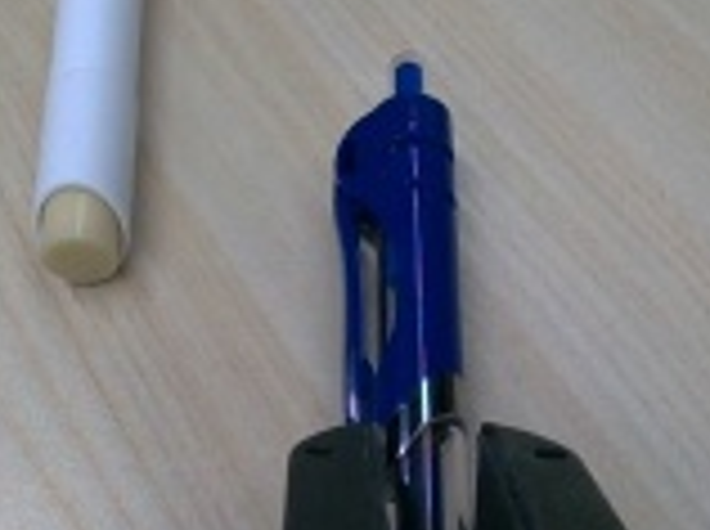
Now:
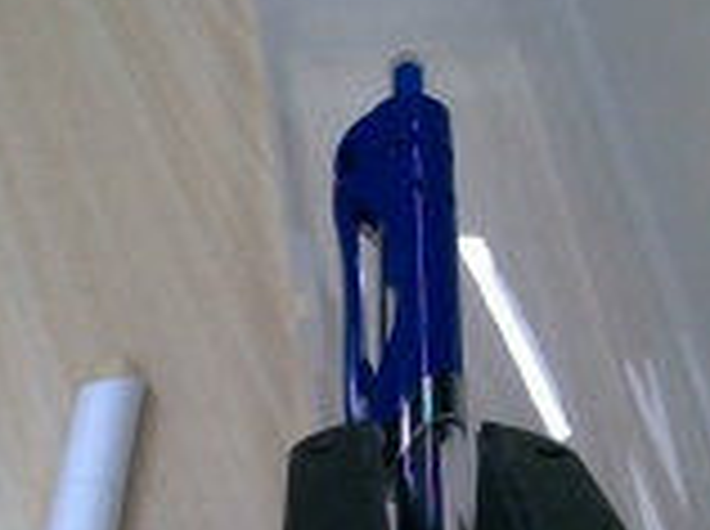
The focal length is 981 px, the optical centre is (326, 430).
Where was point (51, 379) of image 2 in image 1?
out of view
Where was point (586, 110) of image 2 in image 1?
out of view
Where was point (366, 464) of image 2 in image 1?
on the gripper
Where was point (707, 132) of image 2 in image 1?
out of view
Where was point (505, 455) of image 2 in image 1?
on the gripper
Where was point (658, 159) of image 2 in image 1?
out of view
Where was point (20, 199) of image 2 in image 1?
out of view
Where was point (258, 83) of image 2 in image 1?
out of view
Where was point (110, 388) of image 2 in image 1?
out of view
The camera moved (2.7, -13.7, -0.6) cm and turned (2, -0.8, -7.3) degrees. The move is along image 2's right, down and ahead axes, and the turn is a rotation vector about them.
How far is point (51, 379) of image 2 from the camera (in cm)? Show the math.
Match in image 1: out of view, so can't triangulate
Depth ≈ 20.7 cm
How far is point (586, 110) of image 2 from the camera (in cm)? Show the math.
Match in image 1: out of view, so can't triangulate
Depth ≈ 24.6 cm
